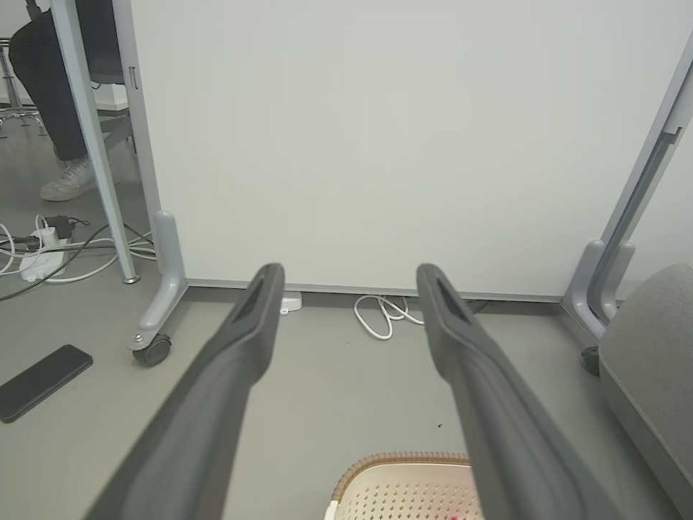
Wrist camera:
the spot at pixel (x=22, y=492) camera distance: 488 millimeters.
the spot at pixel (x=404, y=243) camera distance: 761 millimeters.
point-to-point distance the spot at pixel (x=307, y=315)–the spot at pixel (x=22, y=492): 542 millimeters.
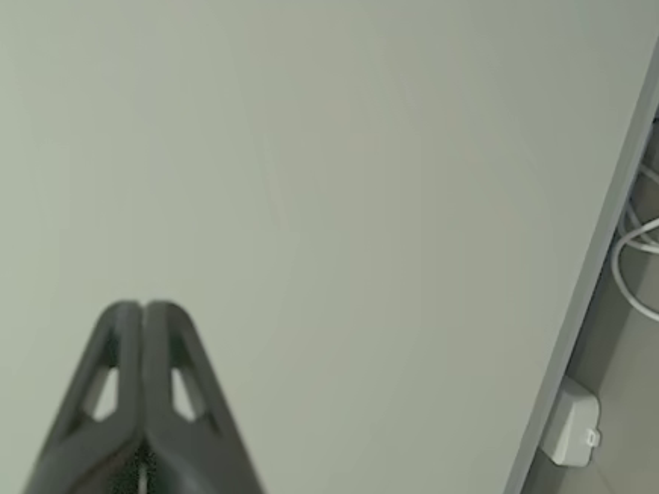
the spot at pixel (x=103, y=81) camera distance: 657 millimeters.
the spot at pixel (x=394, y=402) camera distance: 886 millimeters.
point-to-point distance the spot at pixel (x=103, y=81)–the spot at pixel (x=394, y=402): 490 millimeters.
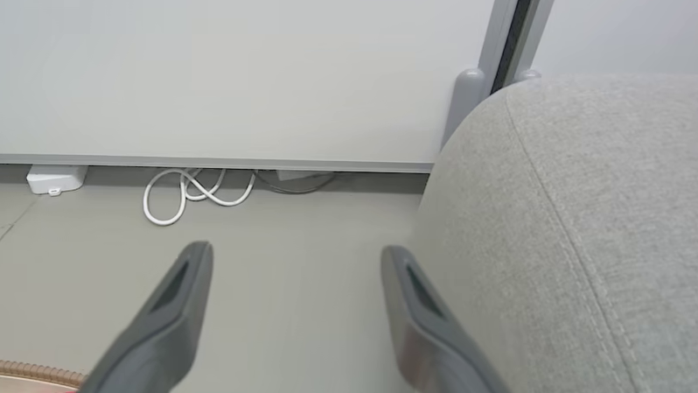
the spot at pixel (x=450, y=339) camera distance: 75 millimeters.
the spot at pixel (x=583, y=270) camera distance: 209 millimeters.
point-to-point distance the spot at pixel (x=316, y=261)–the spot at pixel (x=24, y=283): 438 millimeters.
